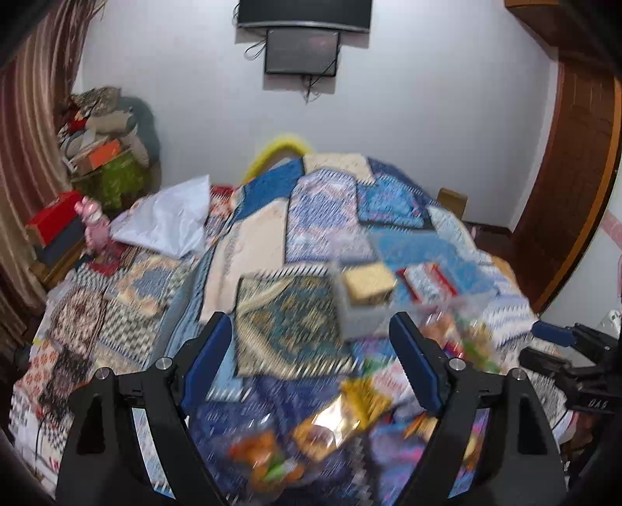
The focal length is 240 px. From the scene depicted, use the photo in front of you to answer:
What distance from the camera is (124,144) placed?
1.019 metres

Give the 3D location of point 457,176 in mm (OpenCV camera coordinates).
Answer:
(1086, -558, 1481)

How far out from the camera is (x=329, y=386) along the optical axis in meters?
0.253

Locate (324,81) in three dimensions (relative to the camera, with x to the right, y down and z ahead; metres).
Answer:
(0.071, -0.966, 1.115)

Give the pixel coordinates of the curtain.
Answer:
[35,136]

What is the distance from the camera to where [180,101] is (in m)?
1.103

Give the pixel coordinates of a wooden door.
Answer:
(572, 175)

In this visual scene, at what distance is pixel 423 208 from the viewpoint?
63.9 centimetres

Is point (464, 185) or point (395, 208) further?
point (464, 185)

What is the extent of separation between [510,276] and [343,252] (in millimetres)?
453

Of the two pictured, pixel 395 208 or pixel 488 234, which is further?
pixel 488 234

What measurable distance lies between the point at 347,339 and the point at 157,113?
1.674m

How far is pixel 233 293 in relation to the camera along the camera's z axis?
1.183 ft

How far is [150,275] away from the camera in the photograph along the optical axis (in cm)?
57.4

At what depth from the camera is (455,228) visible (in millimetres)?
614

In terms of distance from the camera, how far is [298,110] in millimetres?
1224

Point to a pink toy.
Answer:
(95,230)

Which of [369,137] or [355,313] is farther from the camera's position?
[369,137]

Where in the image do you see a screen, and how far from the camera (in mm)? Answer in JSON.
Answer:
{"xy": [301, 51], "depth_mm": 934}

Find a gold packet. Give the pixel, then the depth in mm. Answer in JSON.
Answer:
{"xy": [342, 417], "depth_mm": 197}

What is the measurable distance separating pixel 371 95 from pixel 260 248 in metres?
1.237

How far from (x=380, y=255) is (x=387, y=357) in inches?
8.74

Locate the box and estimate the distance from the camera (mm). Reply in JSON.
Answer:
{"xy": [366, 311], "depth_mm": 267}
